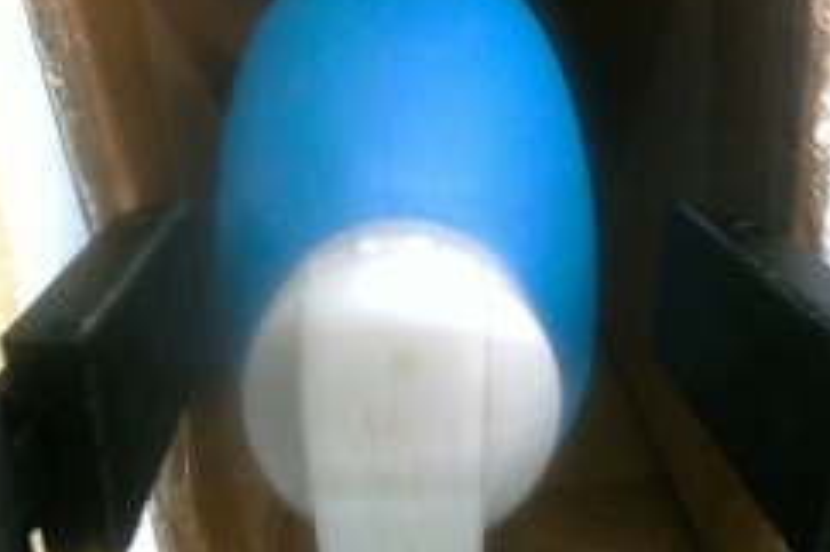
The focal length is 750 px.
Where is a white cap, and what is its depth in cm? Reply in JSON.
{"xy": [399, 389], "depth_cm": 6.9}
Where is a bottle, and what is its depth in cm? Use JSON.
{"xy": [402, 204], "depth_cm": 7.0}
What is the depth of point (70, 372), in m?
0.065
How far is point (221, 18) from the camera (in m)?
0.159
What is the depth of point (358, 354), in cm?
6.9
